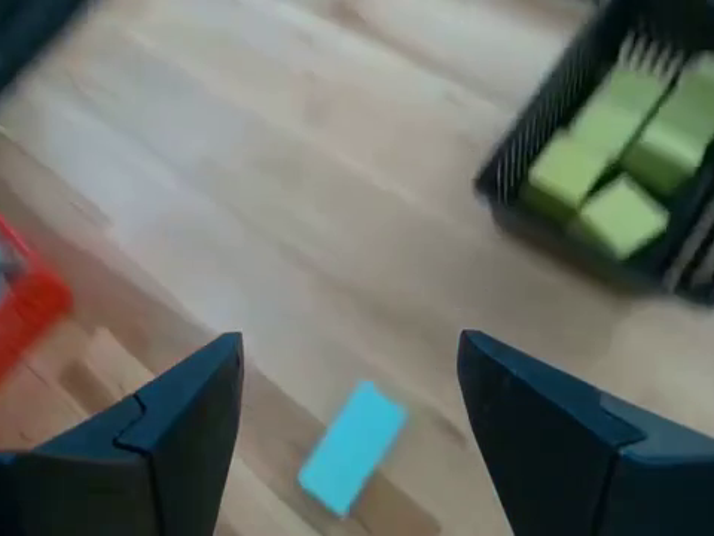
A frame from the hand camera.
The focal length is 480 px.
Could you tell me the width of the mint-teal bar block at [359, 438]? Tell me briefly.
Answer: About 1 inch across.
Need depth of the mint-teal bar block at [359, 438] from the camera. Tell me briefly.
Answer: 10 inches or so.
